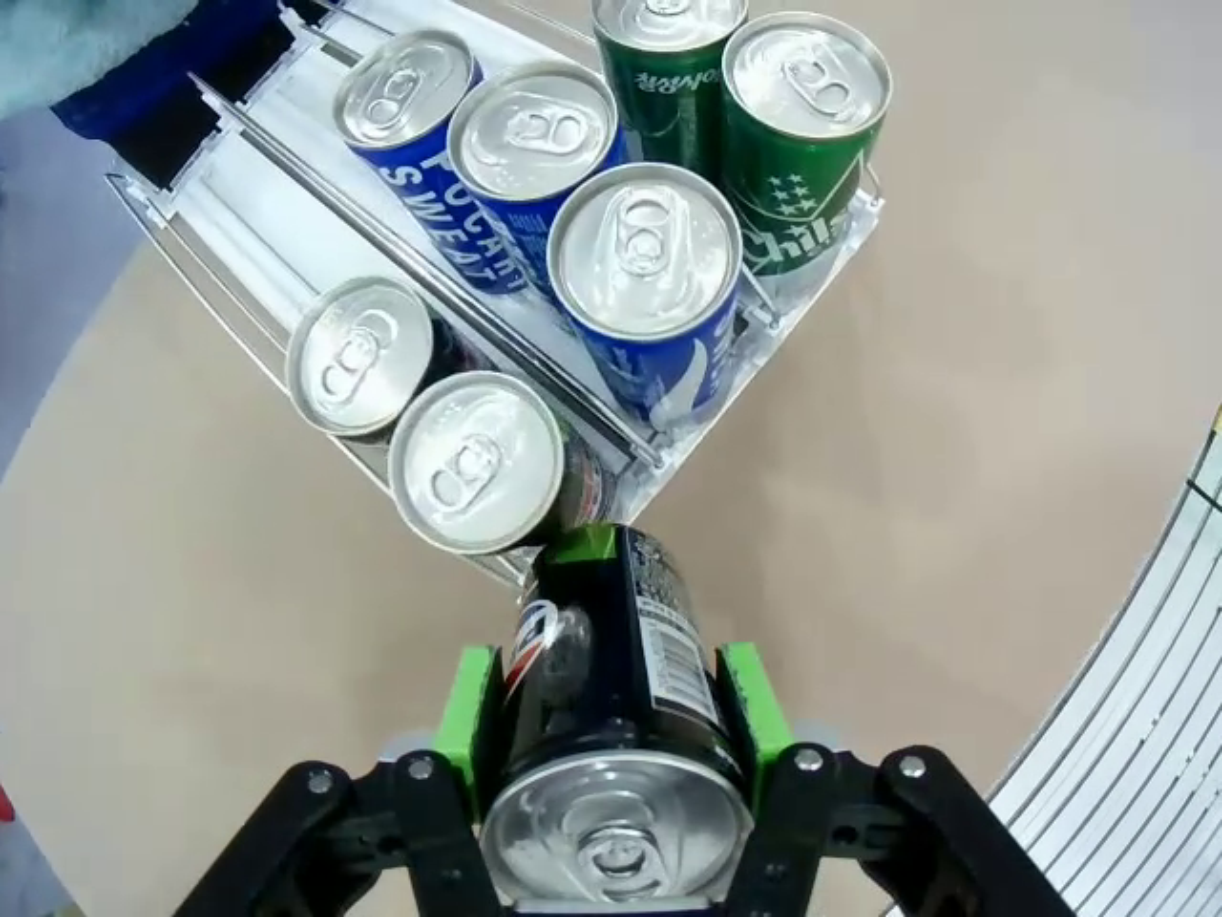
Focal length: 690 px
width across the dark can at pixel [489, 476]	2.1 in
the blue can at pixel [646, 243] distance from lens	6.9 in
the dark can at pixel [489, 476] depth (from camera)	7.5 in
